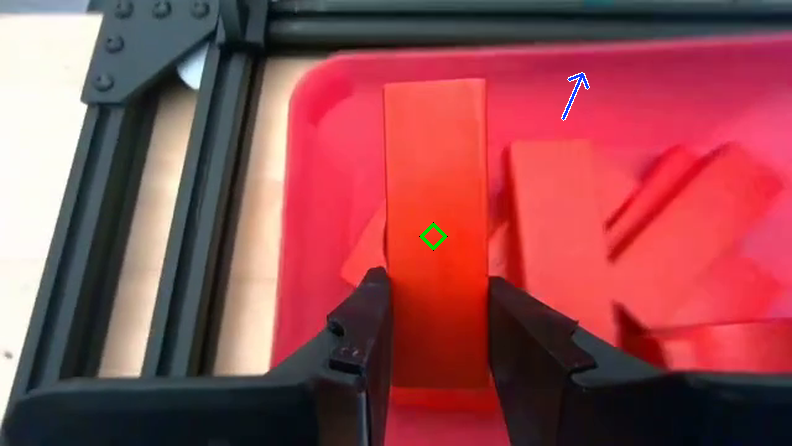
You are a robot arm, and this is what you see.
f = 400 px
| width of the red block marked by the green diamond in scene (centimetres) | 2.4 |
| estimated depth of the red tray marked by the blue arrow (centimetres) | 13.1 |
